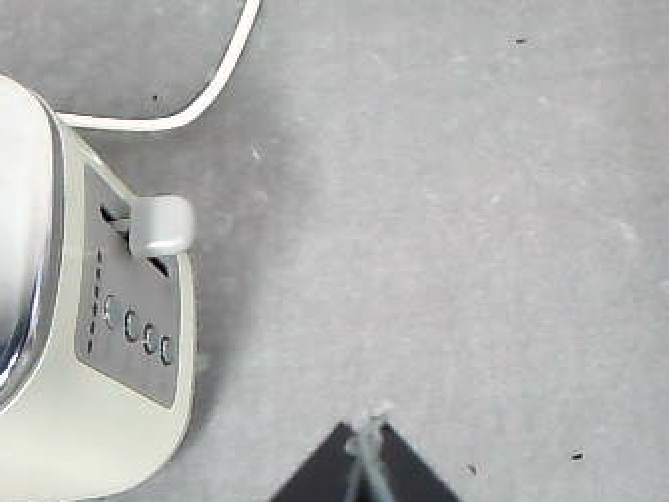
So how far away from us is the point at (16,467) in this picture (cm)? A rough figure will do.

Approximately 37 cm.

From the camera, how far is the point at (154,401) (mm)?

Approximately 419 mm.

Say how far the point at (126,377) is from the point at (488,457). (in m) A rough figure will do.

Approximately 0.19 m.

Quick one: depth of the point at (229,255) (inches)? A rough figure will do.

Approximately 20 in.

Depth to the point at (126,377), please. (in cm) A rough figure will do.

Approximately 39 cm.

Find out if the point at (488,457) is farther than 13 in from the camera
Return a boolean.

True

